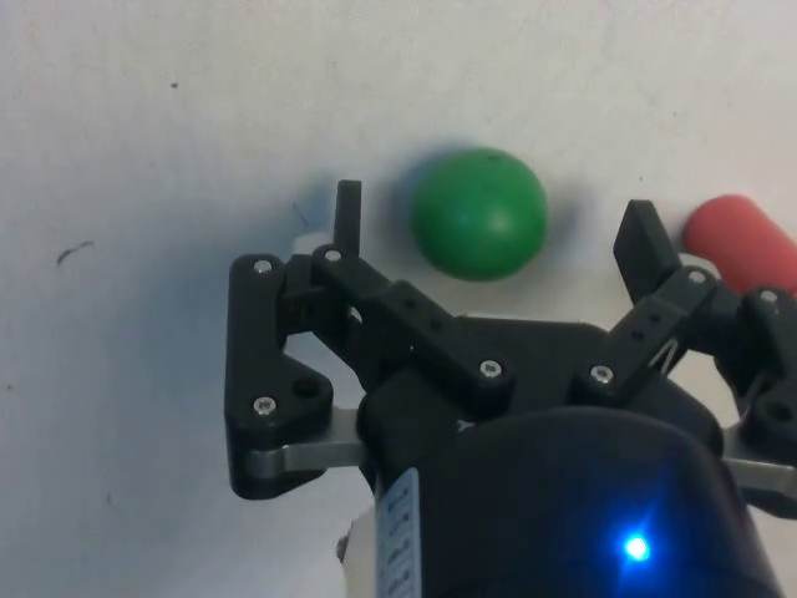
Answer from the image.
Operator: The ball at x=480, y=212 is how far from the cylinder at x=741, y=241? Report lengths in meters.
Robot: About 0.097 meters, straight-line.
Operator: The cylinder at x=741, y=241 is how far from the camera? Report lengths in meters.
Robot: I'd estimate 0.259 meters.
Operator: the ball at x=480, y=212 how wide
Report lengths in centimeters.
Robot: 4.3 centimeters or so.
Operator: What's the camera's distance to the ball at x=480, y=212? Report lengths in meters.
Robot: Estimated at 0.226 meters.
